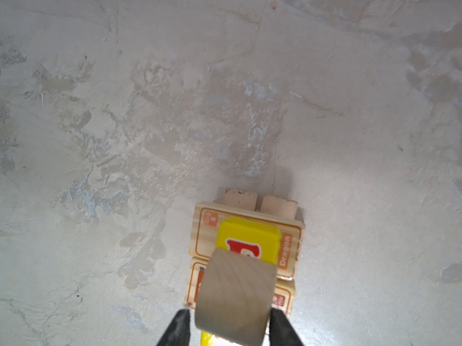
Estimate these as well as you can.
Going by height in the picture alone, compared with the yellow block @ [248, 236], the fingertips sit lower.
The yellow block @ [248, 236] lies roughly 0.04 metres from the fingertips.
